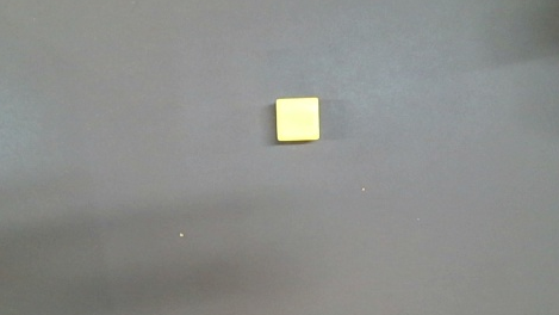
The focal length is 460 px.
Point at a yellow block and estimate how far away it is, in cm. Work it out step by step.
Position in the image: (296, 112)
Edge pixels: (277, 120), (319, 118)
Size in the image = √((319 - 277)² + (120 - 118)²) = 42 px
Physical size ≈ 4.9 cm
Distance = focal length × physical size / size in the image = 460 × 4.9 / 42 = 53.7 cm
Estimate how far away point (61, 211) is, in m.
0.613
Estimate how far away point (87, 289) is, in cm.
62.8
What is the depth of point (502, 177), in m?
0.591
